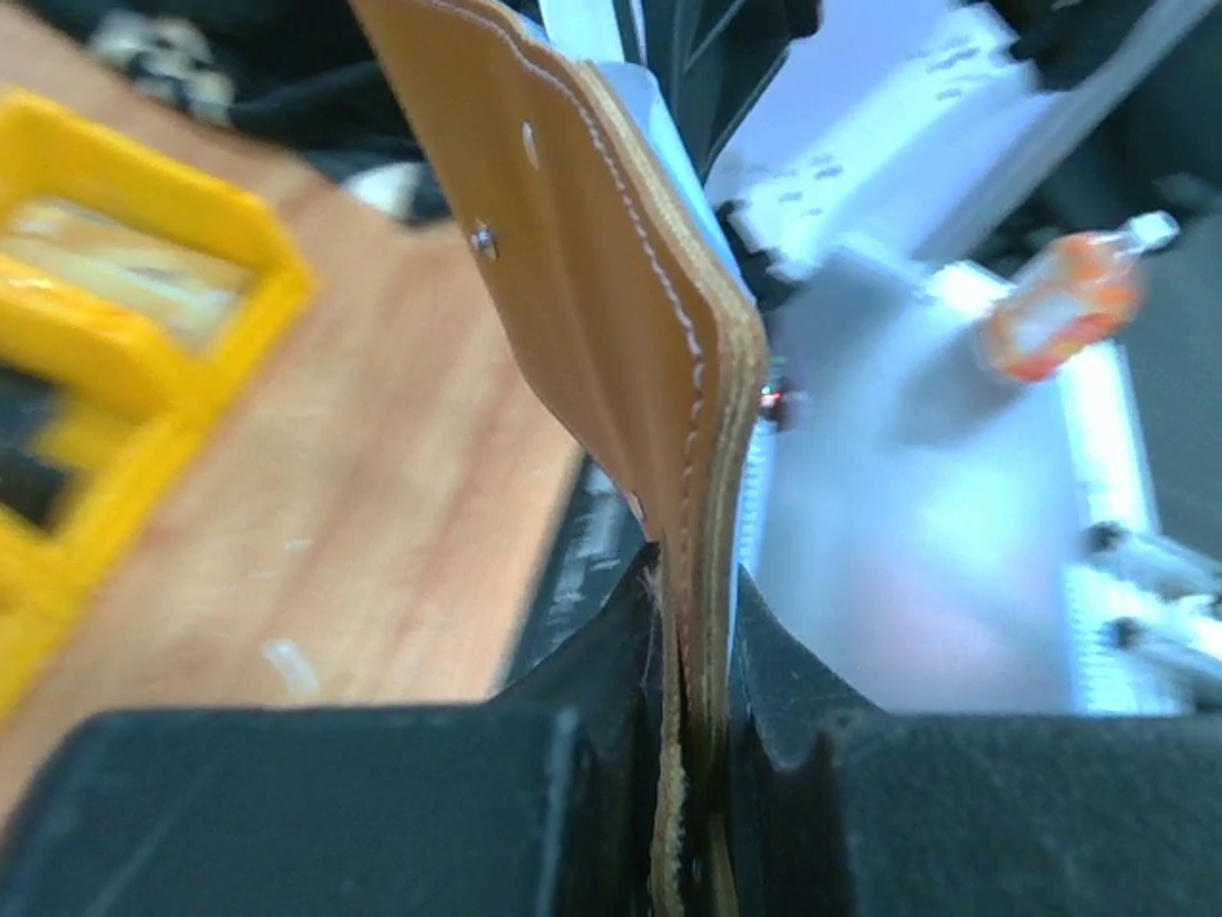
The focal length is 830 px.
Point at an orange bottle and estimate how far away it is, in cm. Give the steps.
Pixel: (1068, 306)
Edges: (1048, 249), (1111, 333)
Size in the image = √((1111 - 1048)² + (333 - 249)²) = 105 px
Physical size ≈ 10.6 cm
Depth = focal length × physical size / size in the image = 830 × 10.6 / 105 = 83.8 cm
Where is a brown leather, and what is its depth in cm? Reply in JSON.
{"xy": [625, 306], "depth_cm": 10.1}
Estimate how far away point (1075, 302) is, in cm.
80.4
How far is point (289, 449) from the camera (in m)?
0.508
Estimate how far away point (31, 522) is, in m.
0.403
